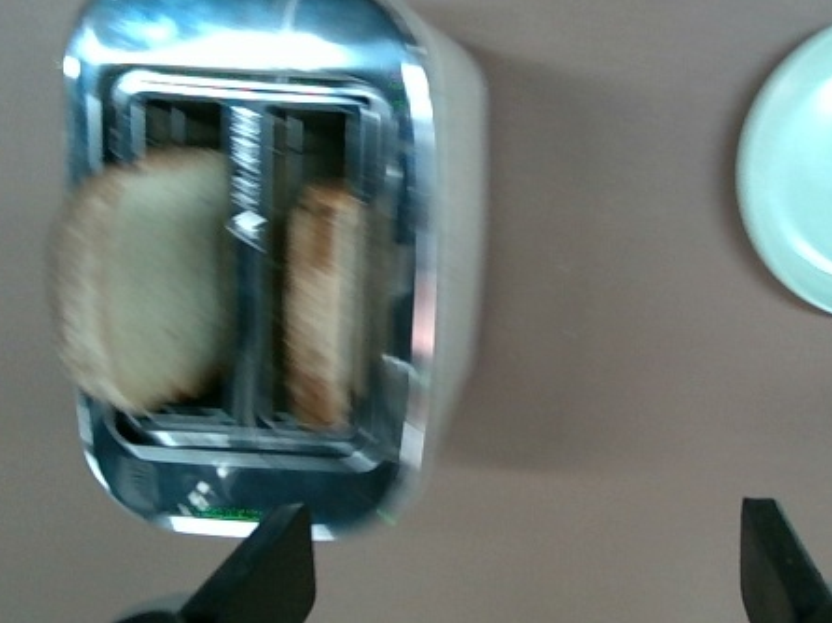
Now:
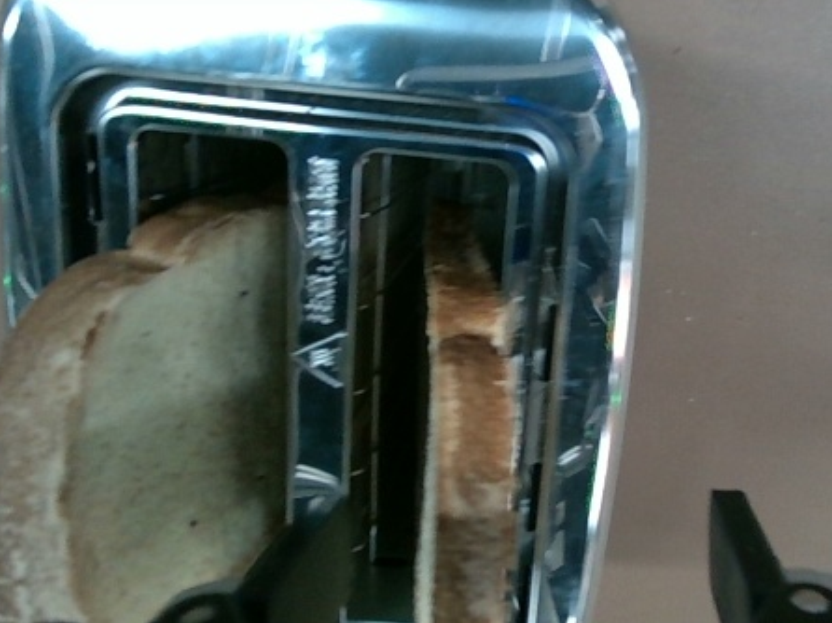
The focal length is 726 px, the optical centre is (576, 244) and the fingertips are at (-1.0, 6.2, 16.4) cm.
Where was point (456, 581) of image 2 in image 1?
[310, 328]
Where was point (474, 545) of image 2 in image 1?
[312, 307]
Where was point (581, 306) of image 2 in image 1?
[403, 201]
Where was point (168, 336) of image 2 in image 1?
[155, 211]
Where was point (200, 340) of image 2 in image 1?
[173, 219]
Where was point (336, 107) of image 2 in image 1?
[254, 81]
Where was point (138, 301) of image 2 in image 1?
[140, 186]
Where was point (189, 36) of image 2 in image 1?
[170, 44]
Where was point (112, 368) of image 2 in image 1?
[125, 217]
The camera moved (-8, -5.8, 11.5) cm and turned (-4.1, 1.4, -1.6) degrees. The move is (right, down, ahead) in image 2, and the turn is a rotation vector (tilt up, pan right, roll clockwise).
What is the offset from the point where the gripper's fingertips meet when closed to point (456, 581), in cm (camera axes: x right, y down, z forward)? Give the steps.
Match in image 1: (310, 328)
Lens distortion: small
With the camera's turn undone = (310, 328) rotated by (4.1, -1.4, 1.6) degrees = (290, 269)
Parallax in y = 269 - 581 = -312 px
Pixels from centre = 269 - 244 = 25 px
Depth = (focal length * move down - pixels from centre * move ahead) / parallax = (726 * (-5.8) - 25 * 11.5) / (-312) = (-4210.8 - 287.5) / (-312) = -4498.3 / (-312) = 14.4 cm
Right of the camera = (x - centre x) * depth / focal length = (456 - 576) * 14.4 / 726 = -2.4 cm
Down from the camera = (y - centre y) * depth / focal length = (581 - 244) * 14.4 / 726 = 6.7 cm
Offset = (right, down, depth) - fingertips = (-2.4, 6.7, 14.4) - (-1.0, 6.2, 16.4) = (-1.4, 0.5, -2.0) cm
Would the fingertips close on that exact spot? yes
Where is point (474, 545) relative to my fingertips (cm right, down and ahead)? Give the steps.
Match in image 1: (312, 307)
Lens distortion: small
With the camera's turn undone = (312, 307) rotated by (4.1, -1.4, 1.6) degrees = (292, 248)
Parallax in y = 248 - 545 = -297 px
Pixels from centre = 248 - 244 = 4 px
Depth = (focal length * move down - pixels from centre * move ahead) / parallax = (726 * (-5.8) - 4 * 11.5) / (-297) = (-4210.8 - 46) / (-297) = -4256.8 / (-297) = 14.3 cm
Right of the camera = (x - centre x) * depth / focal length = (474 - 576) * 14.3 / 726 = -2.0 cm
Down from the camera = (y - centre y) * depth / focal length = (545 - 244) * 14.3 / 726 = 5.9 cm
Offset = (right, down, depth) - fingertips = (-2.0, 5.9, 14.3) - (-1.0, 6.2, 16.4) = (-1.0, -0.3, -2.1) cm
Would the fingertips close on that exact spot? yes
